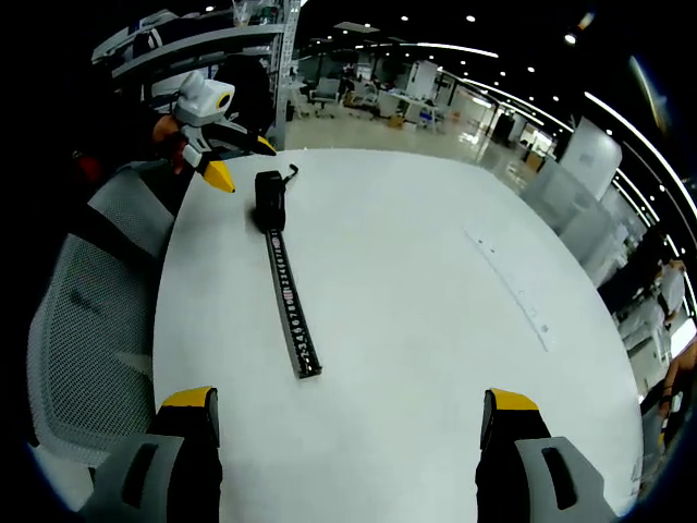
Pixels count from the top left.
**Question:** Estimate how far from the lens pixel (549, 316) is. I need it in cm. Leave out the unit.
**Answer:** 34.4

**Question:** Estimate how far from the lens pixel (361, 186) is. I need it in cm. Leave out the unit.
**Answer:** 47.2

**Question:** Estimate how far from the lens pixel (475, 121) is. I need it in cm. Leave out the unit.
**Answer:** 407.2

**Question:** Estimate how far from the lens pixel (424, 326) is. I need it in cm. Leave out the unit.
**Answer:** 28.9

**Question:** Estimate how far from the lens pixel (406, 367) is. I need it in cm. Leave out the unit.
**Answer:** 25.0

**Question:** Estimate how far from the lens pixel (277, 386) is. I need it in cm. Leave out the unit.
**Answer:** 21.3

